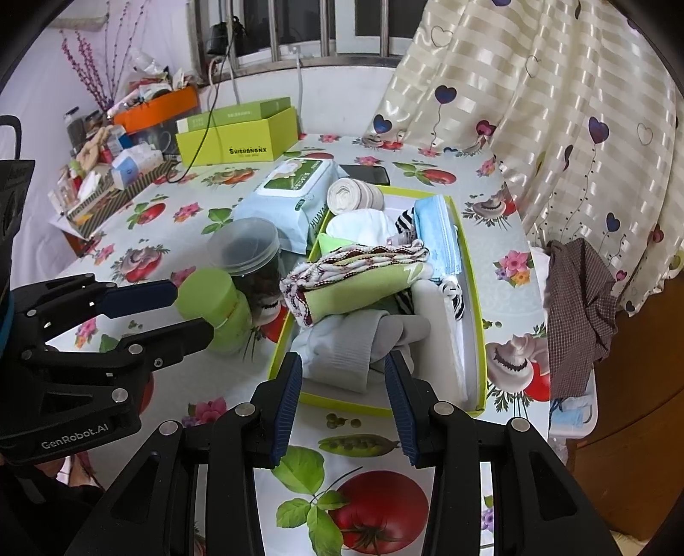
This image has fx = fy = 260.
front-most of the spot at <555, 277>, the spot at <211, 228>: spot at <211, 228>
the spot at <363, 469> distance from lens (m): 0.154
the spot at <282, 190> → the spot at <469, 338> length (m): 0.240
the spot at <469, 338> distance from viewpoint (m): 0.200
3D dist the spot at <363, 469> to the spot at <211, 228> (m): 0.349
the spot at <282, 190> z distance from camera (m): 0.271
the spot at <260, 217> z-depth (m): 0.265
